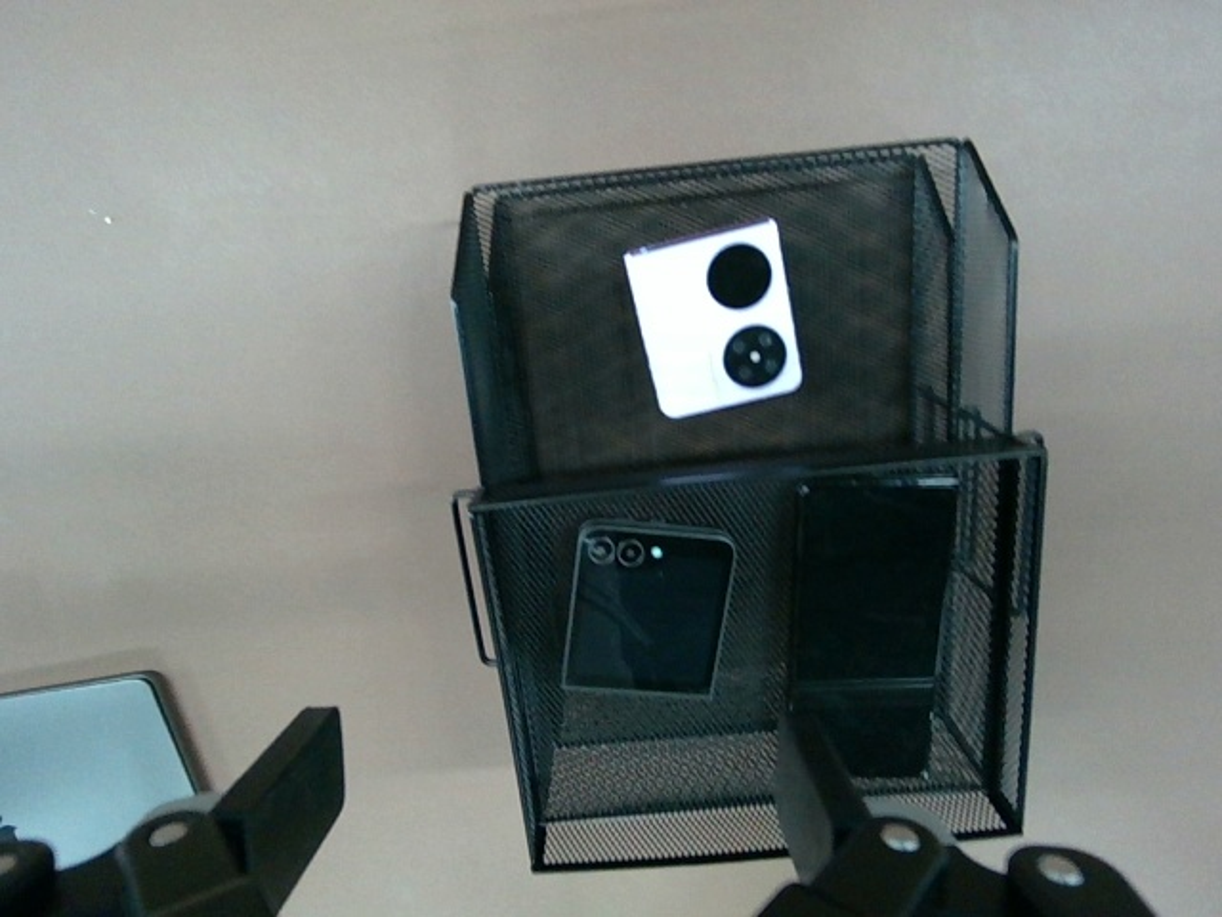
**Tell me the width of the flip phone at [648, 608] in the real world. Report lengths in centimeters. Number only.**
7.2

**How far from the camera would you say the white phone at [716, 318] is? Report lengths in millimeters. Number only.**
422

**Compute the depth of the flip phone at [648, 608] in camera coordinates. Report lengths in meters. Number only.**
0.346

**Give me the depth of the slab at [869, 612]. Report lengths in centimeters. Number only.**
34.6

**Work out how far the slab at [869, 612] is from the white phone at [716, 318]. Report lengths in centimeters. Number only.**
18.1

